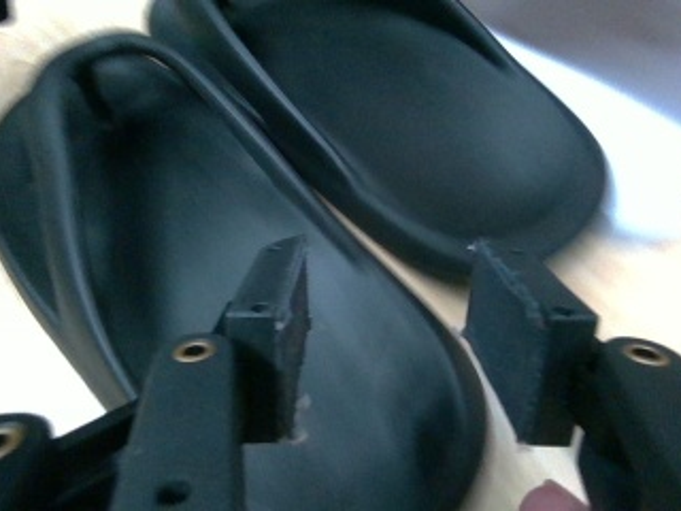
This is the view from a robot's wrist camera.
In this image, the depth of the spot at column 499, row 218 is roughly 17.9 cm.
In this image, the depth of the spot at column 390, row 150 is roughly 20.5 cm.
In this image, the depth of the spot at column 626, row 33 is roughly 23.1 cm.
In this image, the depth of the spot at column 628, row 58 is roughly 22.1 cm.
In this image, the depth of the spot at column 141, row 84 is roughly 22.7 cm.
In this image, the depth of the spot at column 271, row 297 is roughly 7.7 cm.
